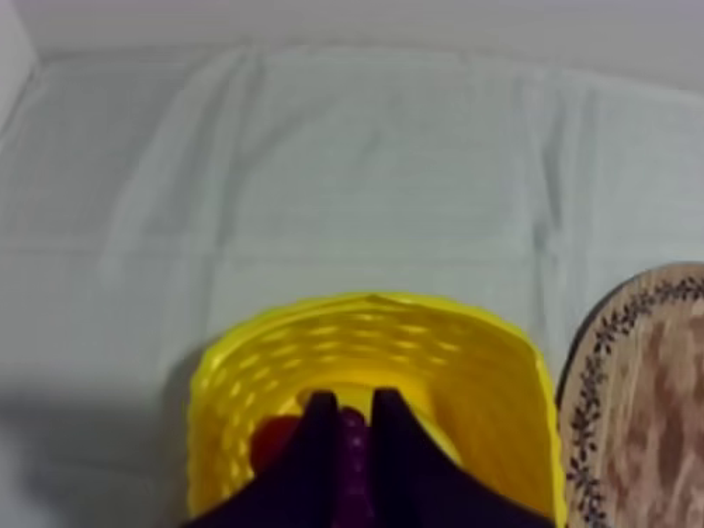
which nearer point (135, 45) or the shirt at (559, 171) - can't see any shirt
farther from viewpoint point (582, 274) vs the yellow basket at (489, 381) - point (582, 274)
